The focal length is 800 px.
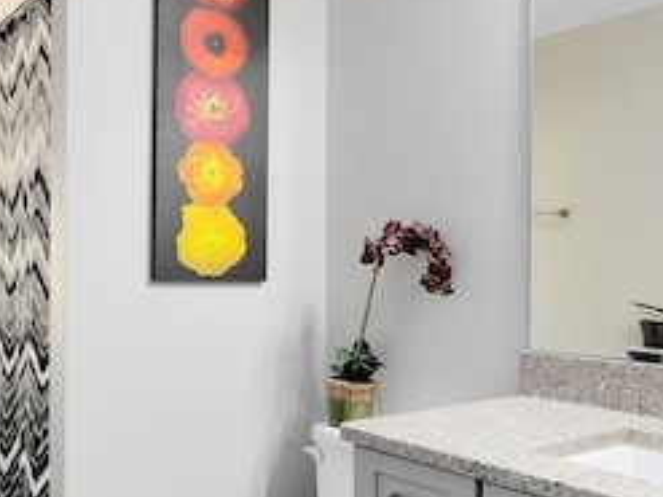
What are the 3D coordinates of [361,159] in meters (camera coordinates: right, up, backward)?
(0.08, 0.26, -2.38)

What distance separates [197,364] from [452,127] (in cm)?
94

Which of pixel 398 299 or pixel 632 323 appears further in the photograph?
pixel 398 299

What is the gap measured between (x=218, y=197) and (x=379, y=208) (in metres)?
0.46

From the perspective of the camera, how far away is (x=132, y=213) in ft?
6.85

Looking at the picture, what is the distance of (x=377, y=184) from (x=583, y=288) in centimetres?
72

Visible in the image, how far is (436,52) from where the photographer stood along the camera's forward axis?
2156 millimetres

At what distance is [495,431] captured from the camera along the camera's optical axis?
1523 mm

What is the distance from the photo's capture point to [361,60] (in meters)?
2.39

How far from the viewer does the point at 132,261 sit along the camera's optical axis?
6.84 ft

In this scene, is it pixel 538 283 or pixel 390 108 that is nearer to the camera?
pixel 538 283

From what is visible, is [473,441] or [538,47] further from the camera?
[538,47]

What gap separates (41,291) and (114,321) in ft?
1.12

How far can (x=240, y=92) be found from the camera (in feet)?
7.54

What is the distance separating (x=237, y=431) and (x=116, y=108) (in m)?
0.96

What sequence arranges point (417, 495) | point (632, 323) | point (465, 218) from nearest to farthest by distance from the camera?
point (417, 495) < point (632, 323) < point (465, 218)

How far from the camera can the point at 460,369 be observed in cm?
208

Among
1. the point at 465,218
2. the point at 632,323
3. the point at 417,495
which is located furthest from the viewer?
the point at 465,218

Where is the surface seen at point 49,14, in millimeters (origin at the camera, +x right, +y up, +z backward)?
(-805, 663, -2276)

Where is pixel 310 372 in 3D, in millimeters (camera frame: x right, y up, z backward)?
(-70, -383, -2465)

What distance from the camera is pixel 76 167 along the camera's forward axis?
2.00 meters

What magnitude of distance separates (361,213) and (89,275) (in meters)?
0.81

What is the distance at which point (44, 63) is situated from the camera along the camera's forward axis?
2304 mm
